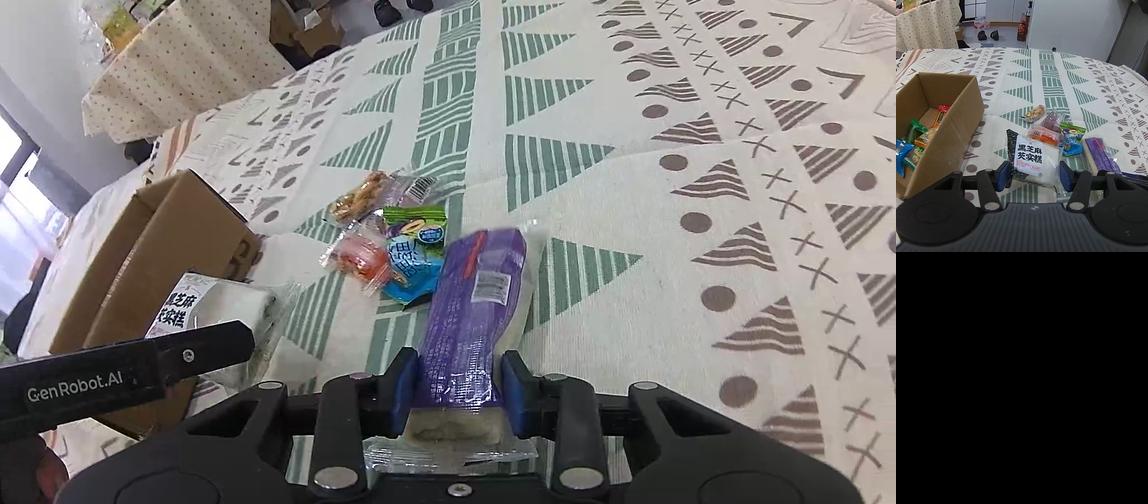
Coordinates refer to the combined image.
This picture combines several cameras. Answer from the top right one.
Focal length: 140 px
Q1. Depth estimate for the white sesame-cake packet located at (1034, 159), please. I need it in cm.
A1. 13.4 centimeters

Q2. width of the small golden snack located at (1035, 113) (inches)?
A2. 0.9 inches

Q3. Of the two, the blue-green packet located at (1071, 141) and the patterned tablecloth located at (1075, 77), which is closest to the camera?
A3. The blue-green packet

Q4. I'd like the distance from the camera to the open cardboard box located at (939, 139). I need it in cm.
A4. 13.6 centimeters

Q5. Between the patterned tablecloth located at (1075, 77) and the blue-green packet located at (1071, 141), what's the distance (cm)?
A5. 26.1 centimeters

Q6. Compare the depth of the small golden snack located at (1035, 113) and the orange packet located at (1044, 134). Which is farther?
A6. The small golden snack

